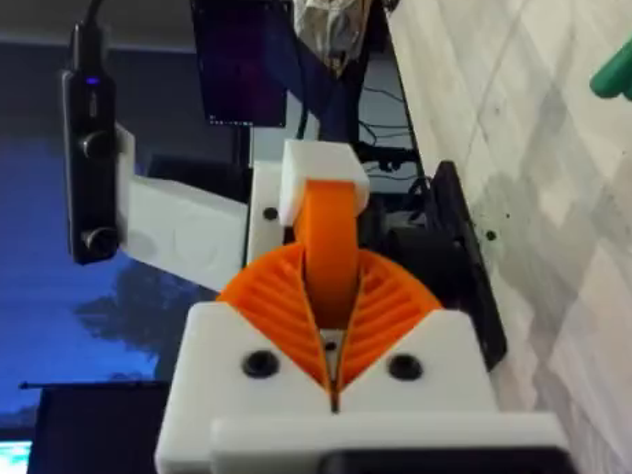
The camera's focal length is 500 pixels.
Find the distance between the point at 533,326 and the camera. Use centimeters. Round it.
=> About 34cm.
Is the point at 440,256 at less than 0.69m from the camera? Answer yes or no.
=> Yes.
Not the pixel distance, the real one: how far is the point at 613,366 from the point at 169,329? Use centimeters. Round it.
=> About 190cm.
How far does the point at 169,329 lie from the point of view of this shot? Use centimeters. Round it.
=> About 200cm.
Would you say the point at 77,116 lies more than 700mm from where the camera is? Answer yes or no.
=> No.
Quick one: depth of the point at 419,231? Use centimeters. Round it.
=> About 44cm.
